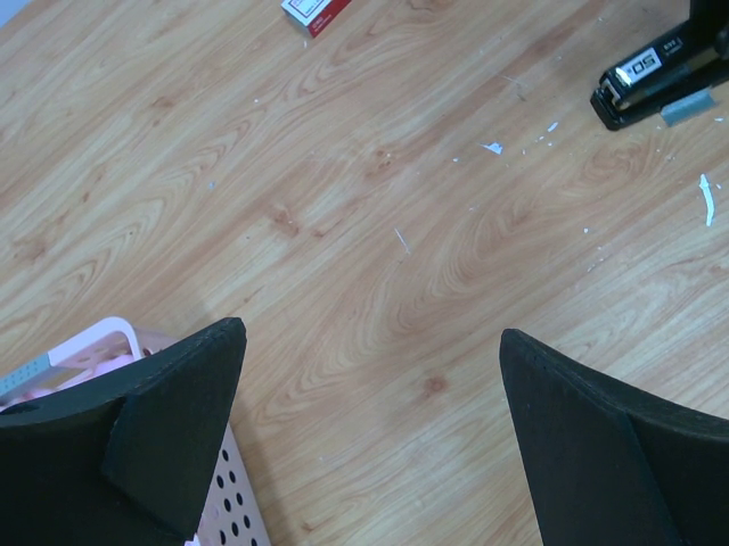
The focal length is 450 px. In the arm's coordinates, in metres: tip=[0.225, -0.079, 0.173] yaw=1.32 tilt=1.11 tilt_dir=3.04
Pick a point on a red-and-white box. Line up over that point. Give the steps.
Red-and-white box: pixel (310, 19)
Where the gripper would land: (438, 356)
Error right in the image ≈ -0.101 m
Error up in the image ≈ 0.273 m
Image right, in the arm's axes = (cos(yaw), sin(yaw)) = (cos(1.32), sin(1.32)) = (0.248, 0.969)
Image up, in the arm's axes = (-sin(yaw), cos(yaw)) = (-0.969, 0.248)
Move = error right × image right + error up × image up = -0.101 × (0.248, 0.969) + 0.273 × (-0.969, 0.248) = (-0.290, -0.030) m
New position = tip + move = (0.225, -0.079) + (-0.290, -0.030) = (-0.065, -0.109) m
Length of the move = √((-0.290)² + (-0.030)²) = 0.292 m
Lined up before the move (within 0.02 m)? 0.292 ≥ 0.02, so no
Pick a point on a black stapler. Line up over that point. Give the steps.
Black stapler: pixel (685, 63)
Where the gripper would land: (438, 356)
Error right in the image ≈ 0.154 m
Error up in the image ≈ 0.173 m
Image right, in the arm's axes = (cos(yaw), sin(yaw)) = (cos(1.32), sin(1.32)) = (0.248, 0.969)
Image up, in the arm's axes = (-sin(yaw), cos(yaw)) = (-0.969, 0.248)
Move = error right × image right + error up × image up = 0.154 × (0.248, 0.969) + 0.173 × (-0.969, 0.248) = (-0.129, 0.192) m
New position = tip + move = (0.225, -0.079) + (-0.129, 0.192) = (0.096, 0.113) m
Length of the move = √((-0.129)² + 0.192²) = 0.231 m
Lined up before the move (within 0.02 m)? 0.231 ≥ 0.02, so no
